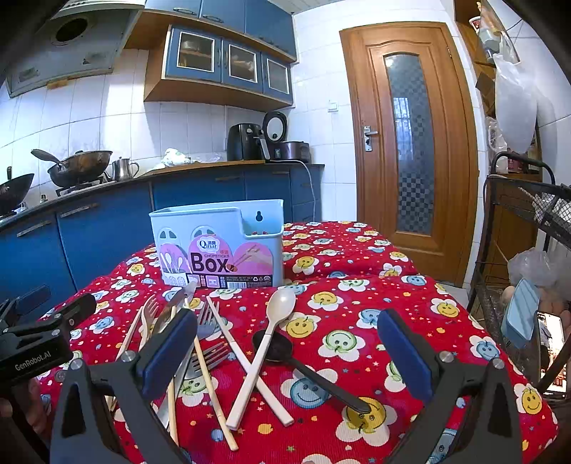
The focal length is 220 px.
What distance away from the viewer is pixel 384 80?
104.2 centimetres

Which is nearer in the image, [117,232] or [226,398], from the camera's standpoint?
[226,398]

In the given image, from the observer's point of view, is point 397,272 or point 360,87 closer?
point 397,272

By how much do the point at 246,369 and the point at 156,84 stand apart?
1.280 meters

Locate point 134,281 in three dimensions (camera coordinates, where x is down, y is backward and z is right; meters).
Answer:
(0.058, -0.306, -0.260)

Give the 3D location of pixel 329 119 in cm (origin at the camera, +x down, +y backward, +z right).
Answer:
(-95.7, -140.9, 32.0)

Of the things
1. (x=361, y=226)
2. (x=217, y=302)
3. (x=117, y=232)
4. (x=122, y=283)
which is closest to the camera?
(x=217, y=302)

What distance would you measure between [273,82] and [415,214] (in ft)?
4.553

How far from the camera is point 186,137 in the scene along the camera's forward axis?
1.192 metres

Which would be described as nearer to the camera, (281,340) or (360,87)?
(281,340)

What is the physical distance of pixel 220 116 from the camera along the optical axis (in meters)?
1.346

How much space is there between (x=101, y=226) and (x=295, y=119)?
157.4cm

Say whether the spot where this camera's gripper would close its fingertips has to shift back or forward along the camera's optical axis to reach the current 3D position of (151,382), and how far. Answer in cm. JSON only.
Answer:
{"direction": "back", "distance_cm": 7.3}

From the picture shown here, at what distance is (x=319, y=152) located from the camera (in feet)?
5.084

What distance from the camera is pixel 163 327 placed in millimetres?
199

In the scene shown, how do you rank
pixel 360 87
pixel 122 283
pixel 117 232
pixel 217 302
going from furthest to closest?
pixel 360 87 > pixel 117 232 > pixel 122 283 > pixel 217 302

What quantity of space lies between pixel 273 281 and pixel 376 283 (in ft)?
0.439

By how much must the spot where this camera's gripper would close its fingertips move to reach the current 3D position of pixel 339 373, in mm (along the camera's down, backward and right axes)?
(55, -8, 38)

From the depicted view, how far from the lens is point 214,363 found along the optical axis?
0.152 meters

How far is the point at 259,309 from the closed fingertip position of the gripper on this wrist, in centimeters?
11.2

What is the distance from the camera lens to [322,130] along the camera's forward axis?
1471 mm

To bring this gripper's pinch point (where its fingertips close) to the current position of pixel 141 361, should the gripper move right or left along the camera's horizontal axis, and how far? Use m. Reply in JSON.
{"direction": "left", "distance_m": 0.055}

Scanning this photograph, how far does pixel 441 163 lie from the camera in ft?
3.445

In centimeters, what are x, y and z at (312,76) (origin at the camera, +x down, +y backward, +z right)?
(-135.6, -133.9, 20.5)

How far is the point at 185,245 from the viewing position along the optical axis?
0.271 meters

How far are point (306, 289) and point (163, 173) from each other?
69.7cm

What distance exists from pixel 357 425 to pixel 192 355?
0.142 meters
